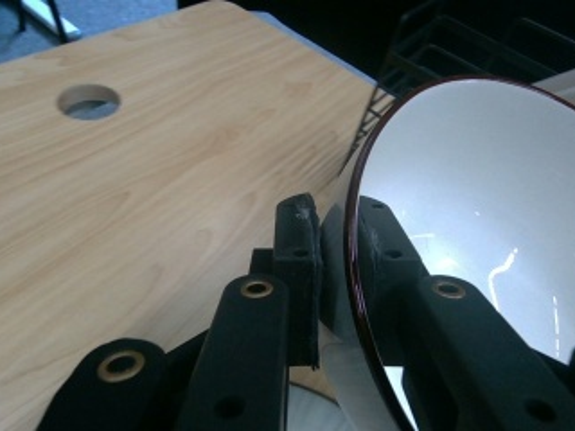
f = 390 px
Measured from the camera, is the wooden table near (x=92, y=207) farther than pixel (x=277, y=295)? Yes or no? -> yes
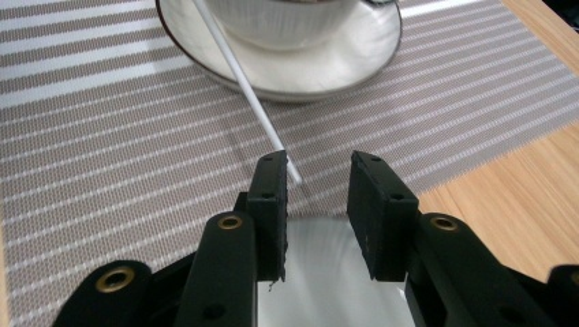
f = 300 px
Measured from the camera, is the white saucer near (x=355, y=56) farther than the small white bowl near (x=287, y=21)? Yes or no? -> yes
